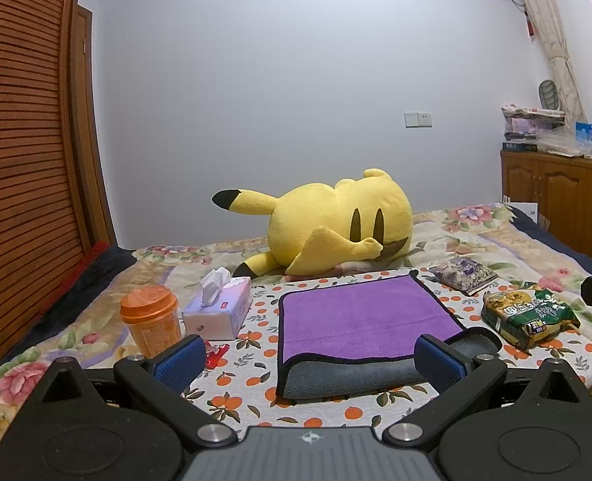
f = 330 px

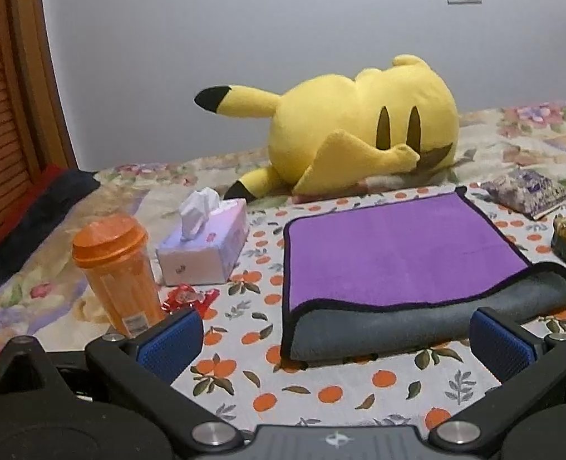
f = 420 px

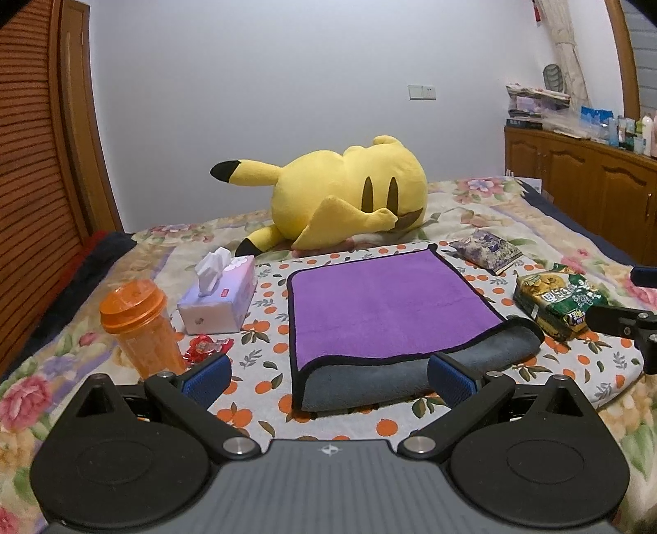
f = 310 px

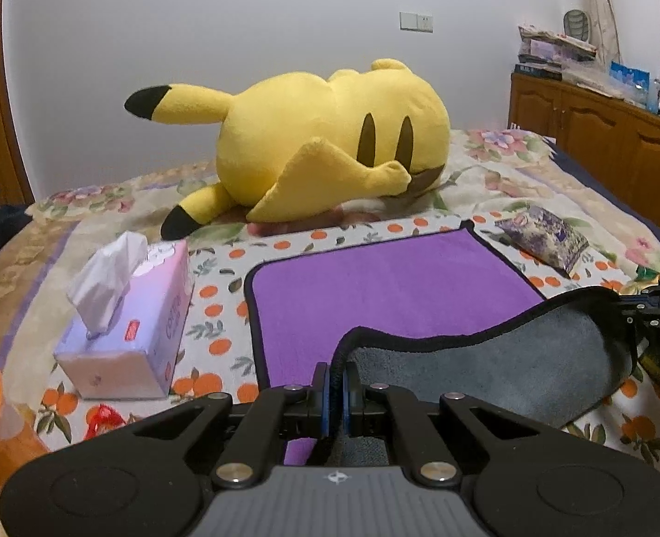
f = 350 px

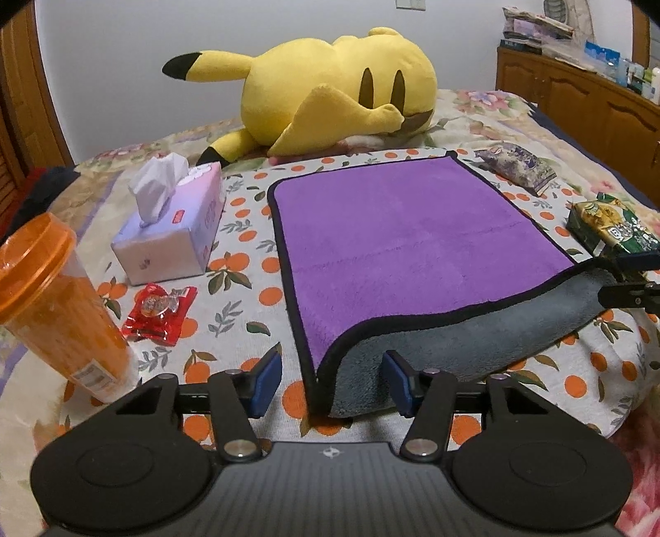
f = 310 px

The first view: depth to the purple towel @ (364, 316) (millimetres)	543
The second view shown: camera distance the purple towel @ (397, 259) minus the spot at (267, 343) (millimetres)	94
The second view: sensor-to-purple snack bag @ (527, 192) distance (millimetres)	549
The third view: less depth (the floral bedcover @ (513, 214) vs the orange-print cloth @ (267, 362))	orange-print cloth
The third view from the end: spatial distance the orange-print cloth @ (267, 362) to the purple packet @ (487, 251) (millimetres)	430
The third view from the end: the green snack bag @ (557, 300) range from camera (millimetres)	341
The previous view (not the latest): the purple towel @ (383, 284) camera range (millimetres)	345
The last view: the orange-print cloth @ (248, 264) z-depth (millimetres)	284
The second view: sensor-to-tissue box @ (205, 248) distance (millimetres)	513
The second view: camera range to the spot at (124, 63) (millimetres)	1745
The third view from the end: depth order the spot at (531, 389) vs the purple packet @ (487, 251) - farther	purple packet @ (487, 251)
